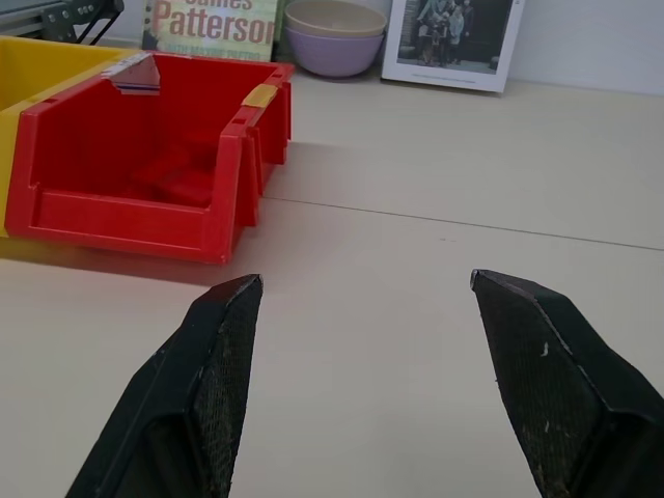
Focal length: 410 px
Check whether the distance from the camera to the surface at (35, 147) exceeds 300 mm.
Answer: no
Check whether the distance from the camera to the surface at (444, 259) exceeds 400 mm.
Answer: no
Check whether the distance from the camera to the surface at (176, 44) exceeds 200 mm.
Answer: yes
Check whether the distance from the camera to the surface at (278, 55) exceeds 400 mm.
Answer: yes
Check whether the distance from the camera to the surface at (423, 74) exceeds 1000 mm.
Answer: no
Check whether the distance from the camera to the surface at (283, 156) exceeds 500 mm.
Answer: no
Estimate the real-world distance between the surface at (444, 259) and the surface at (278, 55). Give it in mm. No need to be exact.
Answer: 418 mm
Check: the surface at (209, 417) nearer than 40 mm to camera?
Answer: no
